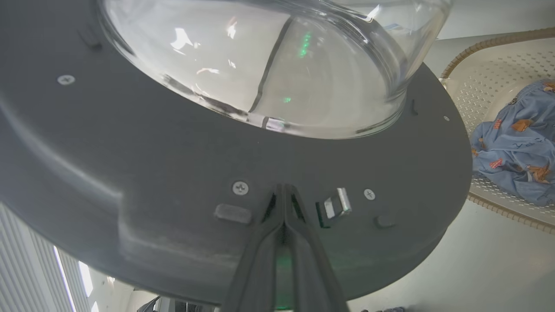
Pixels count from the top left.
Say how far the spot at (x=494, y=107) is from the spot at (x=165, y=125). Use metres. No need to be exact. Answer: 0.54 m.
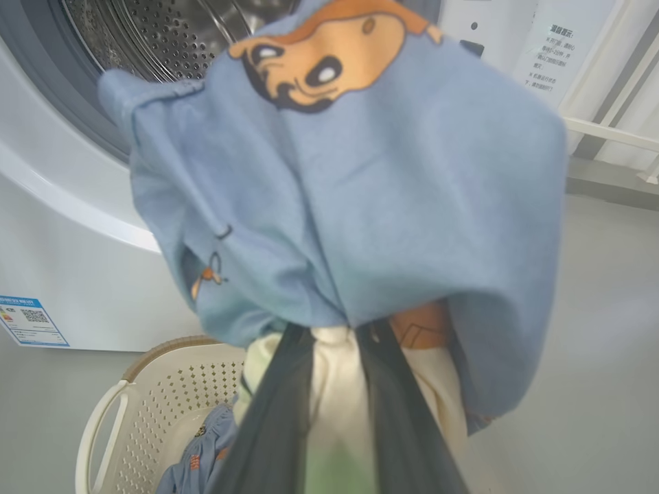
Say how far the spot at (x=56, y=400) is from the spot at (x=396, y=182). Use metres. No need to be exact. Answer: 0.56 m.
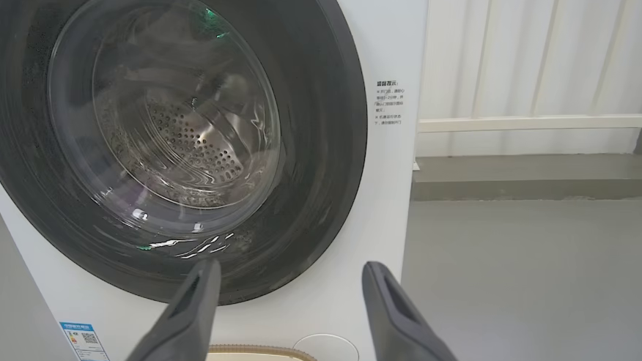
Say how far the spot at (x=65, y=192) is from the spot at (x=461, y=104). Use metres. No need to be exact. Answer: 1.15 m.
